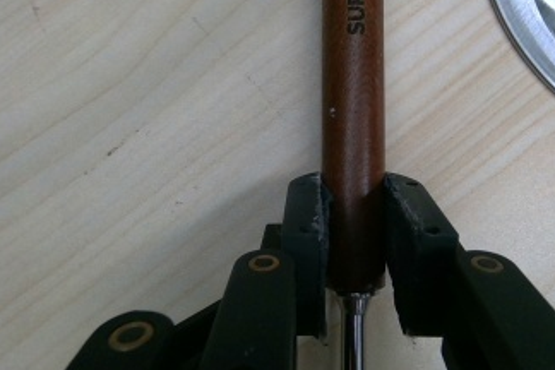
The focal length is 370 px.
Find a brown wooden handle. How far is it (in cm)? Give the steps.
Position in the image: (353, 170)
Endpoints: (322, 134), (382, 134)
Size in the image = 382 - 322 = 60 px
Physical size ≈ 1.4 cm
Distance from the camera = focal length × physical size / size in the image = 370 × 1.4 / 60 = 8.6 cm
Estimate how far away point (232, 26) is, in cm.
11.7
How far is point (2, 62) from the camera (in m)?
0.115
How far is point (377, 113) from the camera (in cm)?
9.0
